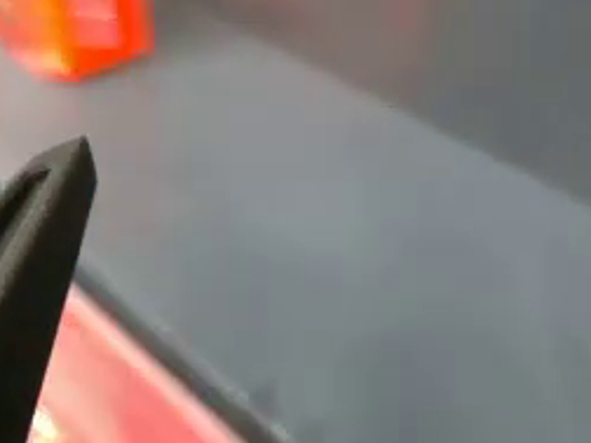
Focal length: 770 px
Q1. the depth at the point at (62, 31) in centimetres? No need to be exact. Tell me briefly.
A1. Maybe 28 cm.

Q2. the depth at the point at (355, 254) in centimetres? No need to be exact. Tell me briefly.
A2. Maybe 21 cm.

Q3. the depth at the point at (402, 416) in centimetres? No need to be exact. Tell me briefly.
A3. Maybe 16 cm.

